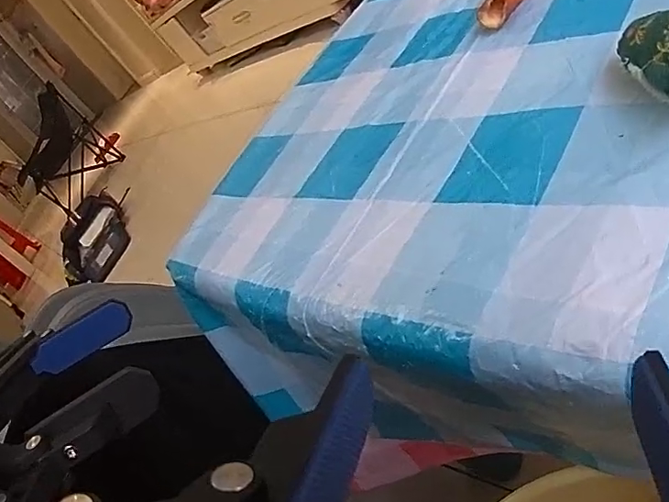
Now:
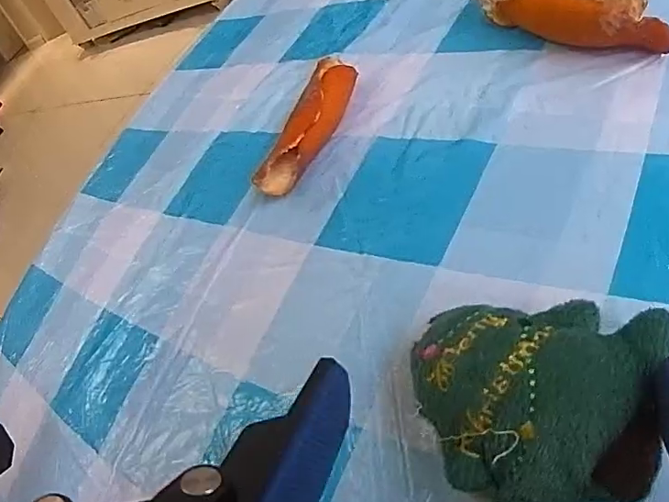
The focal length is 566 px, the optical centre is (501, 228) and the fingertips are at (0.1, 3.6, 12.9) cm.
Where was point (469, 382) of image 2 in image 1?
[655, 33]
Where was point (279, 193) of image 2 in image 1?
[494, 26]
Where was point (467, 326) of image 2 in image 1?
[650, 17]
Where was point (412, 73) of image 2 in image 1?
out of view
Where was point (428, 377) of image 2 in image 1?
[631, 42]
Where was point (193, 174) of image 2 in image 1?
[412, 42]
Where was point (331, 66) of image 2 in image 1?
out of view
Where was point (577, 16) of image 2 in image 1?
out of view
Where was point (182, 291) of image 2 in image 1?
[422, 94]
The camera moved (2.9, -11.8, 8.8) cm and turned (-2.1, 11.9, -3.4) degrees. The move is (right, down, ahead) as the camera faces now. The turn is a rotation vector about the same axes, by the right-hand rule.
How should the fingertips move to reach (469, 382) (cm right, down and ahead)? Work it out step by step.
Match in image 1: (655, 33)
Lens distortion: large, but it has little effect on this depth
Without the rotation = (655, 33) rotated by (2.1, -11.9, 3.4) degrees = (547, 23)
Shift in y = 23 - 382 = -359 px
Pixels from centre = 23 - 228 = -205 px
Depth = (focal length * move down - pixels from centre * move ahead) / shift = (566 * (-11.8) - (-205) * 8.8) / (-359) = (-6678.8 - (-1804)) / (-359) = -4874.8 / (-359) = 13.6 cm
Right of the camera = (x - centre x) * depth / focal length = (469 - 501) * 13.6 / 566 = -0.8 cm
Down from the camera = (y - centre y) * depth / focal length = (382 - 228) * 13.6 / 566 = 3.7 cm
Offset = (right, down, depth) - fingertips = (-0.8, 3.7, 13.6) - (0.1, 3.6, 12.9) = (-0.9, 0.1, 0.7) cm
Between the fingers? maybe
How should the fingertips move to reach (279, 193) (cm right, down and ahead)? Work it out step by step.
Match in image 1: (494, 26)
Lens distortion: small
Without the rotation = (494, 26) rotated by (2.1, -11.9, 3.4) degrees = (387, -6)
Shift in y = -6 - 193 = -199 px
Pixels from centre = -6 - 228 = -234 px
Depth = (focal length * move down - pixels from centre * move ahead) / shift = (566 * (-11.8) - (-234) * 8.8) / (-199) = (-6678.8 - (-2059.2)) / (-199) = -4619.6 / (-199) = 23.2 cm
Right of the camera ≈ -9.7 cm
Down from the camera ≈ -1.5 cm
Offset = (right, down, depth) - fingertips = (-9.7, -1.5, 23.2) - (0.1, 3.6, 12.9) = (-9.8, -5.1, 10.3) cm
Between the fingers? no
